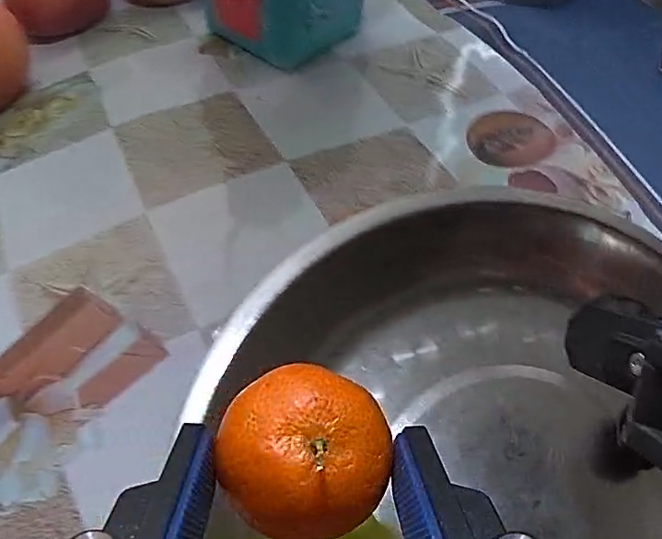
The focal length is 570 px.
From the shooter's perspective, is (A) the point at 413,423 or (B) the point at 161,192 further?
(B) the point at 161,192

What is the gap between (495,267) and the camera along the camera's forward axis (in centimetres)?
22.3

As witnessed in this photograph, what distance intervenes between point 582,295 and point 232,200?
156 mm

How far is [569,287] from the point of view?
223 millimetres

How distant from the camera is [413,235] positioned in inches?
8.26

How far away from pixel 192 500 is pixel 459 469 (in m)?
0.126

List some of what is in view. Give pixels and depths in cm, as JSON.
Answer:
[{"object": "large steel bowl", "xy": [380, 250], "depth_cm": 20.6}, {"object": "orange tangerine", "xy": [304, 450], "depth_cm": 10.7}]

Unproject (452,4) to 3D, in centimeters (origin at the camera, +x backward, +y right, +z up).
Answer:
(-35.2, 8.5, 18.2)

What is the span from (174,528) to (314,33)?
0.265m

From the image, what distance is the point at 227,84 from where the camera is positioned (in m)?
0.287

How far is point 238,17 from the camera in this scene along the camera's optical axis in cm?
28.2

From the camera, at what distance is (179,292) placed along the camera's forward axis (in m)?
0.218

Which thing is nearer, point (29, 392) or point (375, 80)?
point (29, 392)

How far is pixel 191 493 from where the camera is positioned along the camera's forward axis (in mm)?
91

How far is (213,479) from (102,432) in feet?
0.308

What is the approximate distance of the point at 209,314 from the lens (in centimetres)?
21.4

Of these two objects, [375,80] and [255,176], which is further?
[375,80]

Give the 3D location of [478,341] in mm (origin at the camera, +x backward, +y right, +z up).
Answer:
(-216, 58, -28)
